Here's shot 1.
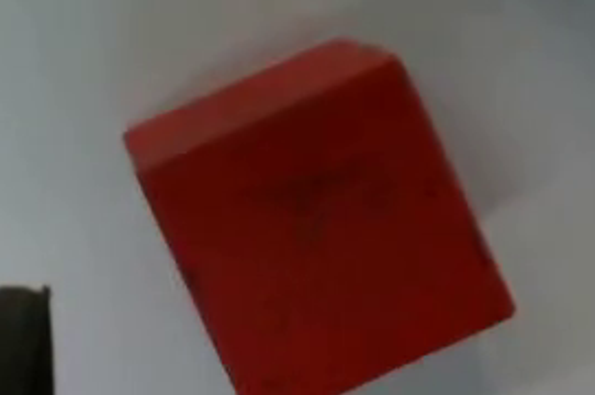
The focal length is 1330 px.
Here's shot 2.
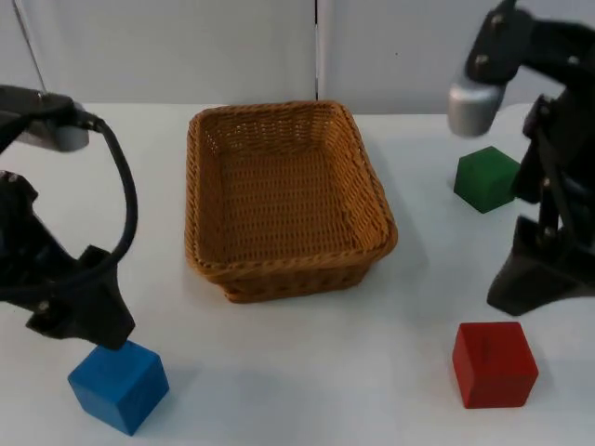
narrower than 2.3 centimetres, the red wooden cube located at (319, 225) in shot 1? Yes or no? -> No.
